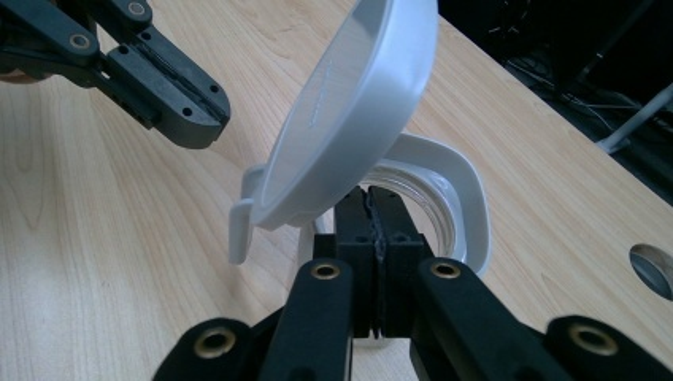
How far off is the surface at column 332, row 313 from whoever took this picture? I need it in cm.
around 5.9cm

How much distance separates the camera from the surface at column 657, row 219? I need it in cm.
around 31.9cm

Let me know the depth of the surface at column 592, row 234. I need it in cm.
around 29.4cm

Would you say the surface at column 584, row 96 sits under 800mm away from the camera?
nope

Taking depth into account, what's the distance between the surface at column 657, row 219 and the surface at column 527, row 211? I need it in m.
around 0.138m

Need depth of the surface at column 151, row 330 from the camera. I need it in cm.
around 19.1cm

